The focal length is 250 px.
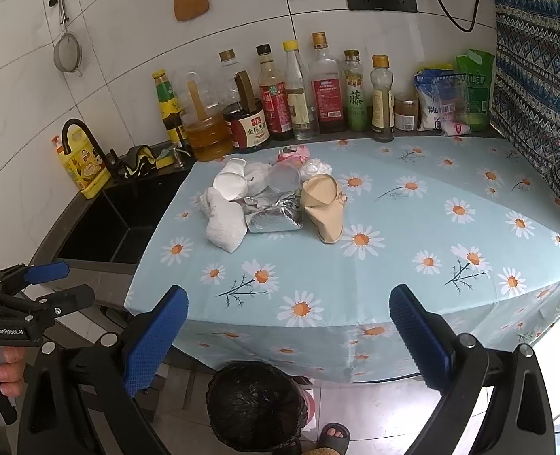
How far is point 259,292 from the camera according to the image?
0.320 meters

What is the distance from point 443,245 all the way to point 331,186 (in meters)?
0.185

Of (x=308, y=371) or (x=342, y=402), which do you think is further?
(x=342, y=402)

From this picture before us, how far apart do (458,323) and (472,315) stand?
24 mm

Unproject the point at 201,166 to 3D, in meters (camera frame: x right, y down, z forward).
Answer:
(-0.201, -0.154, 0.599)

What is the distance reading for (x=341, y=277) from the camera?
1.014 feet

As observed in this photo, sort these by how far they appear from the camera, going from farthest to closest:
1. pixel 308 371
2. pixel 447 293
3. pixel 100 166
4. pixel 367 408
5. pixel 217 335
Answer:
pixel 367 408
pixel 100 166
pixel 308 371
pixel 217 335
pixel 447 293

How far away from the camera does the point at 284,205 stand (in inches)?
13.69

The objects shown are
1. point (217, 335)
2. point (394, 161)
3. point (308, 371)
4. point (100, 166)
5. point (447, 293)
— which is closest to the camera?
point (447, 293)

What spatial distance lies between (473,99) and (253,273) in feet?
2.180

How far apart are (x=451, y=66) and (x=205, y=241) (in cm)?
69.7

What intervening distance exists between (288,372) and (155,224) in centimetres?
61.9

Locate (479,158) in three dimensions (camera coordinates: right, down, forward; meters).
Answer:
(0.445, -0.151, 0.407)

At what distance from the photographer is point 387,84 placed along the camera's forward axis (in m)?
0.414

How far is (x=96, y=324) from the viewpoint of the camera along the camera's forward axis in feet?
2.246

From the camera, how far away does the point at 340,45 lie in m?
0.455

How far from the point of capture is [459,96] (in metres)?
0.426

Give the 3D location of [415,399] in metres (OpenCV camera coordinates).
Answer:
(0.570, 0.741, 0.753)

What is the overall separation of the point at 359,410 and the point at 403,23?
1.311 m

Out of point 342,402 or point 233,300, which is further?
point 342,402

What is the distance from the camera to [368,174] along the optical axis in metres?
0.440

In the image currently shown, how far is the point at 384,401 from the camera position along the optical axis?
0.793 metres

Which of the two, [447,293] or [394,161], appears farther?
[394,161]
